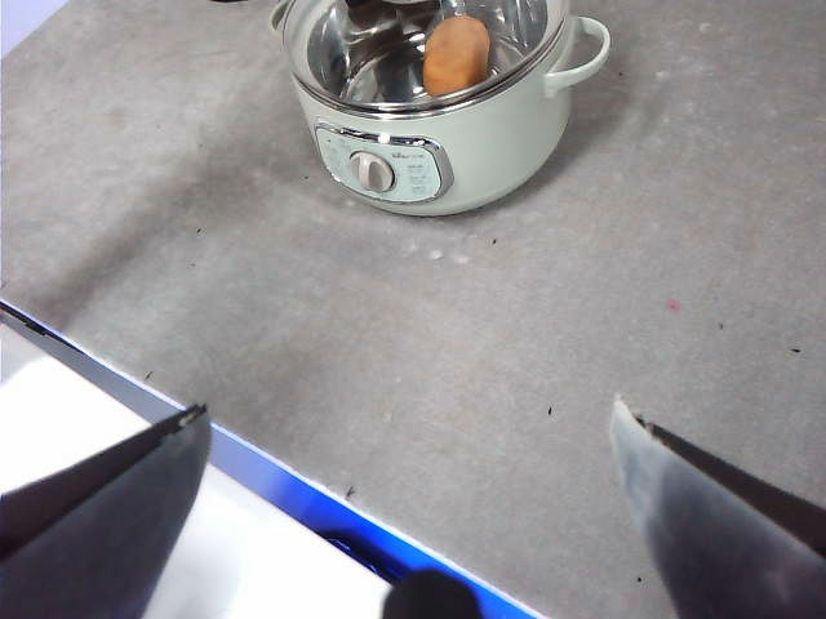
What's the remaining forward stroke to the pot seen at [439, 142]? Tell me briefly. 34.5 cm from the fingertips.
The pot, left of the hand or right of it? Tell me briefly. Should be right.
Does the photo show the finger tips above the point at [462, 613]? Yes.
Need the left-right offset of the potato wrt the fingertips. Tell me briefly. About 3.1 cm right, I think.
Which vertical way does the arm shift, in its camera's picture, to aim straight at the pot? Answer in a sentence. Move the hand up.
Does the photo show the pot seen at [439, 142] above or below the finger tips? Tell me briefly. The pot seen at [439, 142] appears above the finger tips in the photo.
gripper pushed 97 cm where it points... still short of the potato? no
